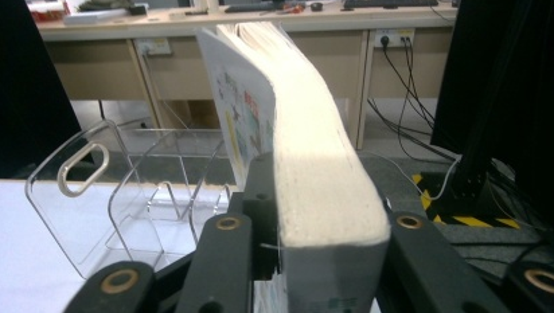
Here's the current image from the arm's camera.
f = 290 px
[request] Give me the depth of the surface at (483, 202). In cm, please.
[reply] Approx. 129.3 centimeters
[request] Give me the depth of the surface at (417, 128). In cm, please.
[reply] Approx. 187.4 centimeters
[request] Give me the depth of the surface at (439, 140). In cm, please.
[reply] Approx. 136.7 centimeters
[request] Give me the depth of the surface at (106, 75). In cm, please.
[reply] Approx. 164.3 centimeters
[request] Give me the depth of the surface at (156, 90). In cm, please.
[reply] Approx. 167.0 centimeters
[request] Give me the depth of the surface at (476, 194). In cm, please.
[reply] Approx. 129.7 centimeters
